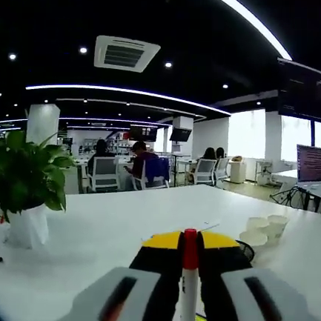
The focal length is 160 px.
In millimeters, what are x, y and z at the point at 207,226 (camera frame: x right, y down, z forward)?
(170, 247, 526)

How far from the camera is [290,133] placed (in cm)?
333.9

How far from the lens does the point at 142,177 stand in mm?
2450

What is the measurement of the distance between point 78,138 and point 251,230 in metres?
6.040

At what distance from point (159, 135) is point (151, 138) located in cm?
165.1

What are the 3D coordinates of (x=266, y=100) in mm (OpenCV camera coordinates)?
(3263, -1972, 3877)

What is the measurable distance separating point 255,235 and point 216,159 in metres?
2.979

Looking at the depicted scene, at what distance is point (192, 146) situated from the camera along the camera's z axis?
5.470m

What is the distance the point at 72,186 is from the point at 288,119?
5.754 metres

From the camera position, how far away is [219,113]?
5.029m

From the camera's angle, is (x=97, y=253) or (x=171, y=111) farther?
(x=171, y=111)

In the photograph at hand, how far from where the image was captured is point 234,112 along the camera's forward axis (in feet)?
16.417

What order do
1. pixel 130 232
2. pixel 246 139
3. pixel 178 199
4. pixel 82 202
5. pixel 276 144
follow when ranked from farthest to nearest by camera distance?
pixel 246 139 > pixel 276 144 > pixel 178 199 > pixel 82 202 > pixel 130 232

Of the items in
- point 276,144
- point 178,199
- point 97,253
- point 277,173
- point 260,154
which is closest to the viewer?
point 97,253

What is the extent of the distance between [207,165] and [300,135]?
3015mm

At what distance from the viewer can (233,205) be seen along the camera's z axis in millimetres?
740

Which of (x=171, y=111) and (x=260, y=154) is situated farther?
(x=171, y=111)

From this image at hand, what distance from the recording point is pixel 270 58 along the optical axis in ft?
6.142

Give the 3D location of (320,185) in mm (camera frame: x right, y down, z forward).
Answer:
(945, 148, 551)

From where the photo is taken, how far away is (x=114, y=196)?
34.54 inches

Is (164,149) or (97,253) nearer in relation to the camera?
(97,253)

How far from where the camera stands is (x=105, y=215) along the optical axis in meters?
0.608

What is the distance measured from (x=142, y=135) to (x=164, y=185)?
1367 mm
